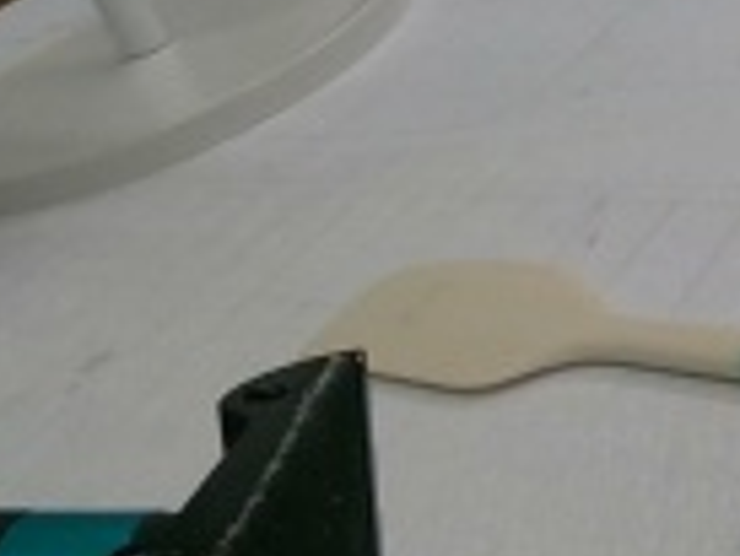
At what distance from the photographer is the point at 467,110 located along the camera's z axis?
0.355m

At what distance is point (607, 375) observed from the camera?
22.0 centimetres

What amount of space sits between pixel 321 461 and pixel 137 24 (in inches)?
16.42

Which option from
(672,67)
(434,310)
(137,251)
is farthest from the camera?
(137,251)

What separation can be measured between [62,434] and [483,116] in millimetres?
147

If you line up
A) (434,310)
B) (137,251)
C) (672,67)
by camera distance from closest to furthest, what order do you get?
(434,310) < (672,67) < (137,251)

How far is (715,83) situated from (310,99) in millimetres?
154

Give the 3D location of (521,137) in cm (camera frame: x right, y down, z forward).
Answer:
(4.2, -3.8, 32.6)

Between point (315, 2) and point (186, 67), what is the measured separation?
0.055 meters

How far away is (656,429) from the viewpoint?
201 millimetres

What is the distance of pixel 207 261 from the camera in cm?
33.5

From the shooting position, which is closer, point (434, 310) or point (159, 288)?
point (434, 310)

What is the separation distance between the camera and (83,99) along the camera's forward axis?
47.0 cm

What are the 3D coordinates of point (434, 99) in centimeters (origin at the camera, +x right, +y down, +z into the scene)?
(2.2, -5.5, 37.3)

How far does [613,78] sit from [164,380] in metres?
0.151

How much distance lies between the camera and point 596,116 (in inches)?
12.57

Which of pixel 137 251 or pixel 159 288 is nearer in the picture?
pixel 159 288

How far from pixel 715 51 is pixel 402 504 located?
181 millimetres

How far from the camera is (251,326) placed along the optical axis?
11.50 inches

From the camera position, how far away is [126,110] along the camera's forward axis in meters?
0.442

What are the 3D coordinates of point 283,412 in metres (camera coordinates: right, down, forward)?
(-0.006, 0.011, 0.095)

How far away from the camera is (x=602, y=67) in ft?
1.138
